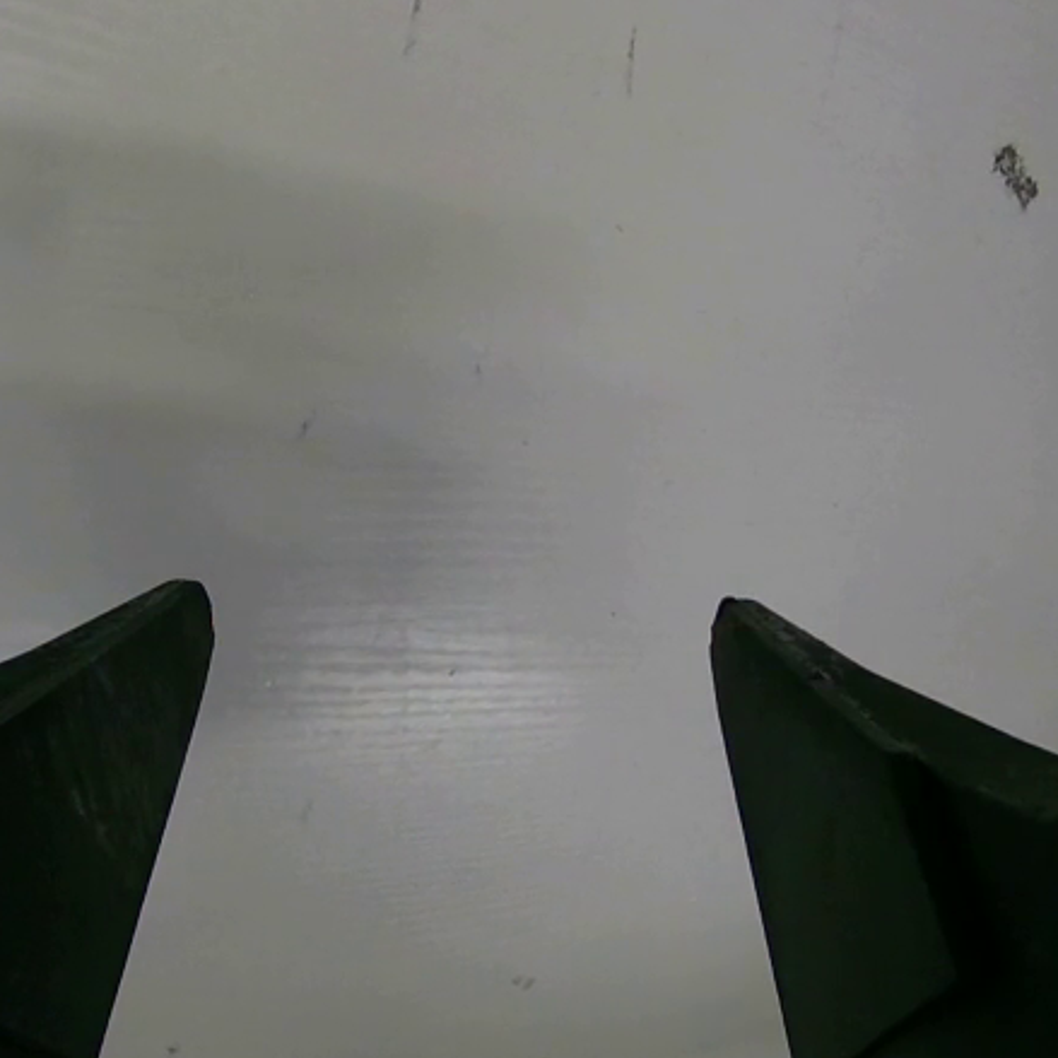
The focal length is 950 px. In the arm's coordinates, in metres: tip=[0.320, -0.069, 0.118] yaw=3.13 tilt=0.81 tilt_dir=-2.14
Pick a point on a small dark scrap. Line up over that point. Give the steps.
Small dark scrap: pixel (1011, 165)
Spot straight below the gripper: (270, 489)
Offset right in the image: about 0.272 m
Offset up in the image: about 0.096 m
Image right, in the arm's axes = (cos(yaw), sin(yaw)) = (cos(3.13), sin(3.13)) = (-1.000, 0.012)
Image up, in the arm's axes = (-sin(yaw), cos(yaw)) = (-0.012, -1.000)
Move = offset right * image right + offset up * image up = 0.272 * (-1.000, 0.012) + 0.096 * (-0.012, -1.000) = (-0.273, -0.093) m
Target = tip + move = (0.320, -0.069) + (-0.273, -0.093) = (0.047, -0.162) m
Length of the move = sqrt((-0.273)^2 + (-0.093)^2) = 0.288 m
Lined up to begin with (within 0.02 m)? 0.288 >= 0.02, so no
